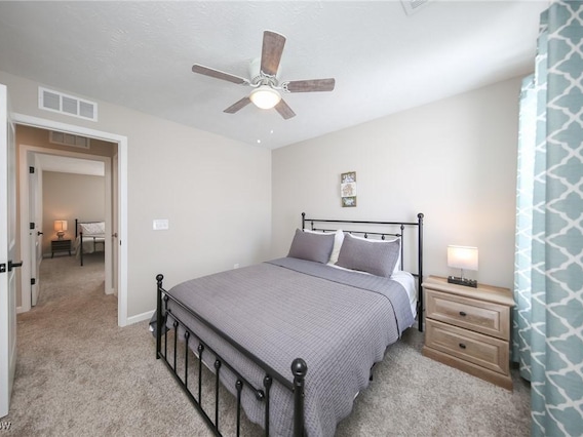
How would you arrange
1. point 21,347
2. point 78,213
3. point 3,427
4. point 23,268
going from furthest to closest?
point 78,213
point 23,268
point 21,347
point 3,427

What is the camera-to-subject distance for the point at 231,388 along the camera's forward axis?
1273mm

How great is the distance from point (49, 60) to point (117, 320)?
272cm

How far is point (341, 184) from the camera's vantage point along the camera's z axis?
11.2 feet

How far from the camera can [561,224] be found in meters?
1.17

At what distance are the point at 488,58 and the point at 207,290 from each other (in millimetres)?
3030

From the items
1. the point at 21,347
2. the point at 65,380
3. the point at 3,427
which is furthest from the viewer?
the point at 21,347

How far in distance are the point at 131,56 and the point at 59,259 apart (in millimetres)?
6978

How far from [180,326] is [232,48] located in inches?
87.3

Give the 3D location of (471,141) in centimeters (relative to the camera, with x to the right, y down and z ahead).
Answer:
(182, -79, 239)

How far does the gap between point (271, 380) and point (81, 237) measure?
6791 mm

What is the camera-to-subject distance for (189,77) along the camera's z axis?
2.03 m

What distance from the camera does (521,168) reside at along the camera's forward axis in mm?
1939

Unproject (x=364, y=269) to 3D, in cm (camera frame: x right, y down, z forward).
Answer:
(80, 56, 253)

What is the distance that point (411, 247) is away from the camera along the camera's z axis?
9.24 feet

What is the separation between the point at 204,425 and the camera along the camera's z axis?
4.65ft

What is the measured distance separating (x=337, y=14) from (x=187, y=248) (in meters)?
3.07

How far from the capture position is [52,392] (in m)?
1.60

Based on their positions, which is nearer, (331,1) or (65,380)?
(331,1)

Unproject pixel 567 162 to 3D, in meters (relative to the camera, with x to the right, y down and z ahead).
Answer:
(1.34, -0.27, 1.17)

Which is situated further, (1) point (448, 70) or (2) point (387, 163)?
(2) point (387, 163)

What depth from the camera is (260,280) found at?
2.21 meters

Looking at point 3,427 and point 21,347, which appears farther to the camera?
point 21,347
